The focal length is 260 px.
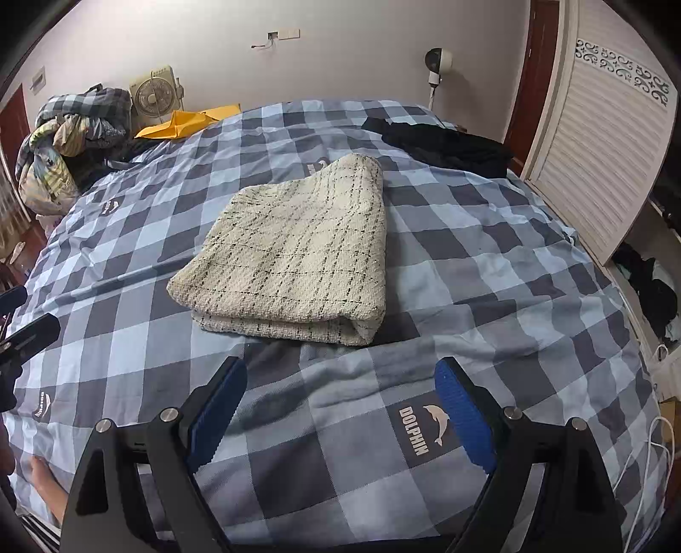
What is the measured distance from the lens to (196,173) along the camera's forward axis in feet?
1.870

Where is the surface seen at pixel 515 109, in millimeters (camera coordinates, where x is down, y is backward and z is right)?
(-1956, -1843, 1896)

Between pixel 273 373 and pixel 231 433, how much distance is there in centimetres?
8.3

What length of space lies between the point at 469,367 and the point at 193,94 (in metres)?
2.244

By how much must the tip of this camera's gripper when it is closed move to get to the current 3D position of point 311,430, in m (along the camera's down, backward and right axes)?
(0.102, -0.104, -0.030)

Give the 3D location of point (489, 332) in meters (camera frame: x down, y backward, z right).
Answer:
(0.055, -0.308, 0.200)

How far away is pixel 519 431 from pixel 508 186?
0.706 metres

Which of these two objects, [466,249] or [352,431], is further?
[466,249]

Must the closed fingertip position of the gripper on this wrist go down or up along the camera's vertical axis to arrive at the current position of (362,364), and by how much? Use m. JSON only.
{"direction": "down", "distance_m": 0.043}

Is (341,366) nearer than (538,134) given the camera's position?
Yes

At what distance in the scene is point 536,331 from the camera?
0.306 m

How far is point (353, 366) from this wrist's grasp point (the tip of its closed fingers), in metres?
0.152

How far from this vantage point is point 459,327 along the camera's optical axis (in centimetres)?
31.2

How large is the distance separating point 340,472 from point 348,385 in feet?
0.306

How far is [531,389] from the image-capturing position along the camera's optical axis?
260 millimetres

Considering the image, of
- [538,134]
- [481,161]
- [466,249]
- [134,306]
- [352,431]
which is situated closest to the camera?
[352,431]

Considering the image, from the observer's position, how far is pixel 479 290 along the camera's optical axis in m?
0.357

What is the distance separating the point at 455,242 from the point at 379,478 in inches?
14.88

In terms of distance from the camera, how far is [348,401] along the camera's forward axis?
252 mm

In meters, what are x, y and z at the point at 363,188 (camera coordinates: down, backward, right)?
(-0.153, -0.371, 0.035)

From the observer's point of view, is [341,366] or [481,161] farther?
[481,161]

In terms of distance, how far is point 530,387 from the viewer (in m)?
0.262

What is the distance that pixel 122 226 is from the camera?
0.448 m

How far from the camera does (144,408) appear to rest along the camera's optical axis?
228 mm

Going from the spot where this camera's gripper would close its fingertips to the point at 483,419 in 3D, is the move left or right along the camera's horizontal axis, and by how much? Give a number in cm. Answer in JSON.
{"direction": "right", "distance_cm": 4.8}

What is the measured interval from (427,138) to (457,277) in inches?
21.65

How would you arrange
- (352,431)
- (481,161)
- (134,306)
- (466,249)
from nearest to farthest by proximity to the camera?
(352,431) < (134,306) < (466,249) < (481,161)
